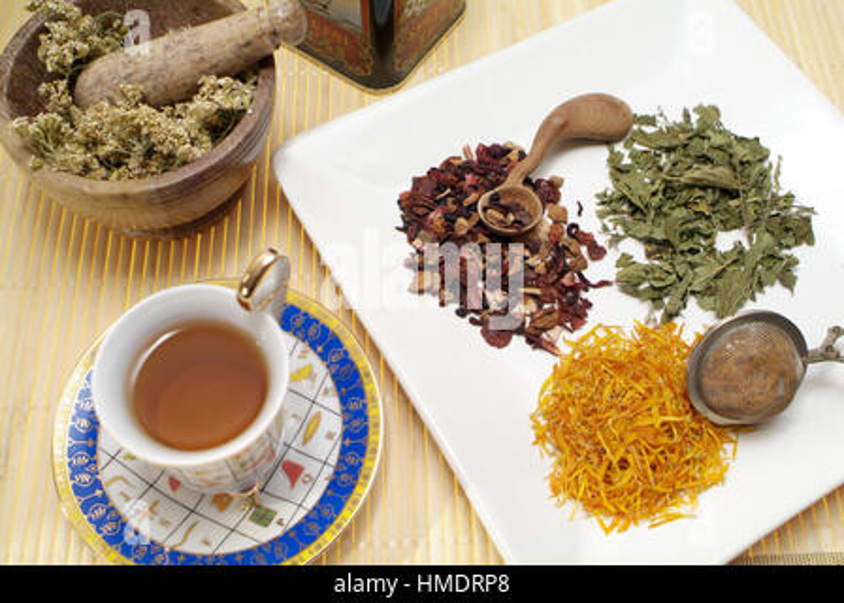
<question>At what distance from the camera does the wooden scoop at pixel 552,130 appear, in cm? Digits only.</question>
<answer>58.6</answer>
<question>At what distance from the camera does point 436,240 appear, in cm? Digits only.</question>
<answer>56.5</answer>
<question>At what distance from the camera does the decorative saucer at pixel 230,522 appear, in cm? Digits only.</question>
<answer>48.4</answer>
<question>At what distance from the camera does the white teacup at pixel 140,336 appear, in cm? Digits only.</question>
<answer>45.3</answer>
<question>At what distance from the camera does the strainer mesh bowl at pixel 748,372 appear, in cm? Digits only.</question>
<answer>51.2</answer>
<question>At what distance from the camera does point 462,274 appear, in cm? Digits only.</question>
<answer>55.8</answer>
